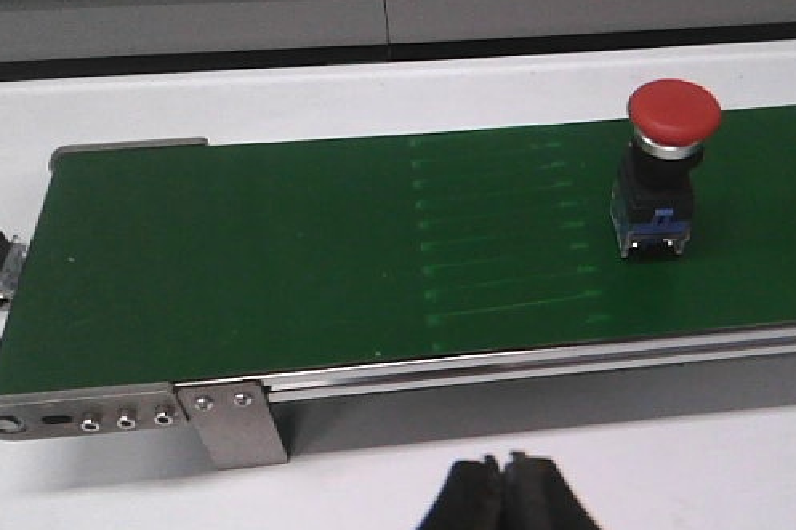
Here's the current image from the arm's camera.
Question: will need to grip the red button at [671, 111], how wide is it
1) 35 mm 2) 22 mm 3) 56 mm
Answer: 1

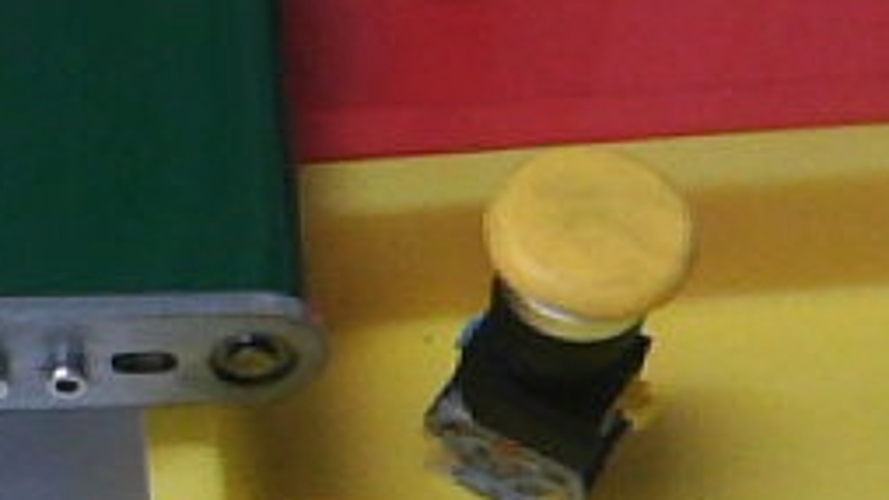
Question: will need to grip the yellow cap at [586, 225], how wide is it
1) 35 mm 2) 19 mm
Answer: 1

